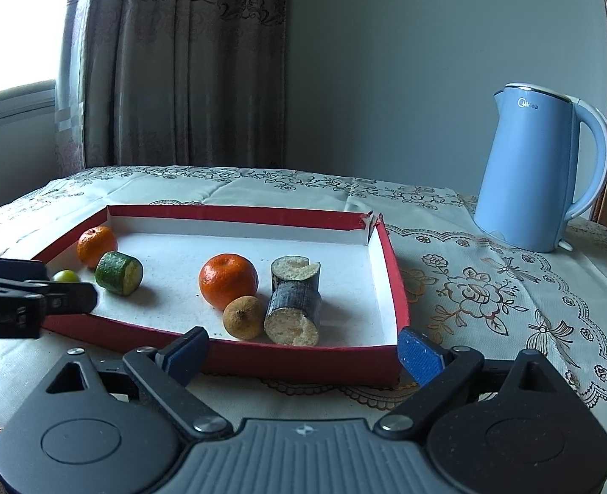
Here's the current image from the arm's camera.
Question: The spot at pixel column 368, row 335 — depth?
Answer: about 20.8 centimetres

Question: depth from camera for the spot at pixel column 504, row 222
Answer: about 37.7 centimetres

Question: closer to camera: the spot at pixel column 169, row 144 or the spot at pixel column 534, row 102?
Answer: the spot at pixel column 534, row 102

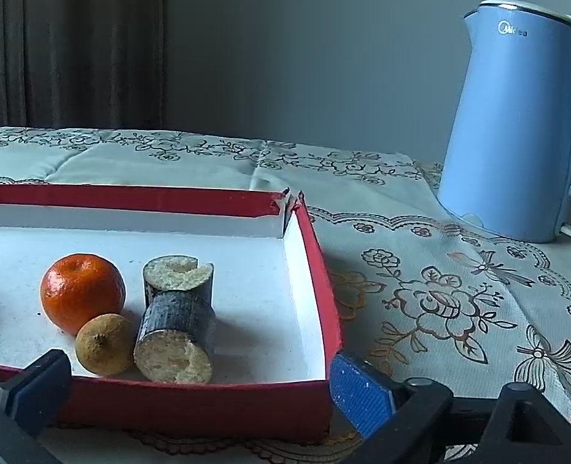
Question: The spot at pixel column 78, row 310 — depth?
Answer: about 19.8 centimetres

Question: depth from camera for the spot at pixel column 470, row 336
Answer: about 25.9 centimetres

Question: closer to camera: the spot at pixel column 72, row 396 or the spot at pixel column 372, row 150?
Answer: the spot at pixel column 72, row 396

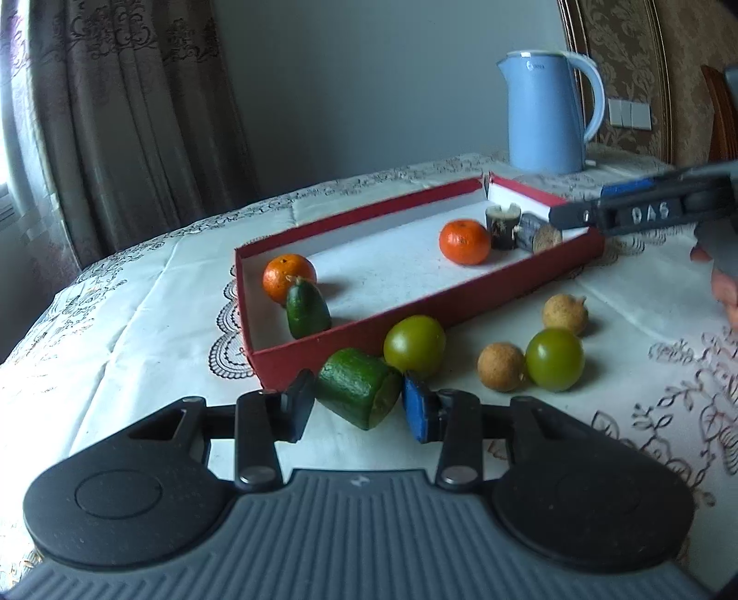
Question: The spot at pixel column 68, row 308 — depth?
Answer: about 39.0 centimetres

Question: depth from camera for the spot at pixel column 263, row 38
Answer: about 98.3 centimetres

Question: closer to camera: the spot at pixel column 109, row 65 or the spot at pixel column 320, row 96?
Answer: the spot at pixel column 109, row 65

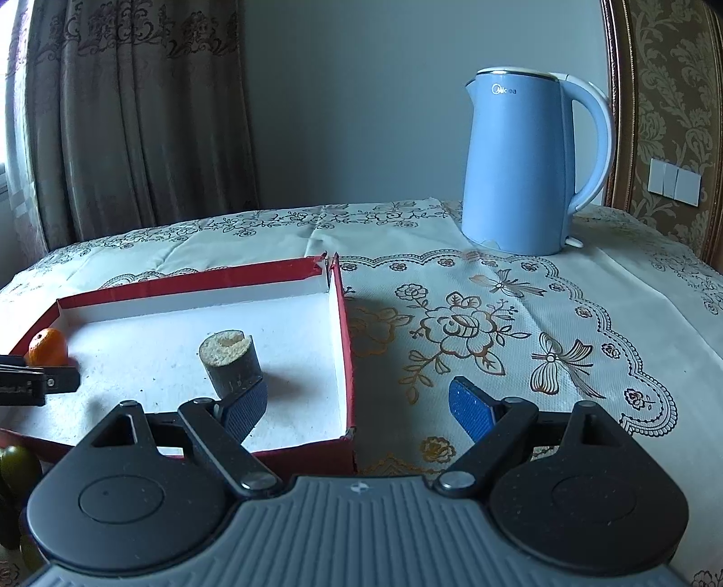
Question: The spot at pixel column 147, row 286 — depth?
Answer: about 27.6 centimetres

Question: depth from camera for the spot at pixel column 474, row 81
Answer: about 34.5 centimetres

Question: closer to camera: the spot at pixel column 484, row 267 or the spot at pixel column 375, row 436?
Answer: the spot at pixel column 375, row 436

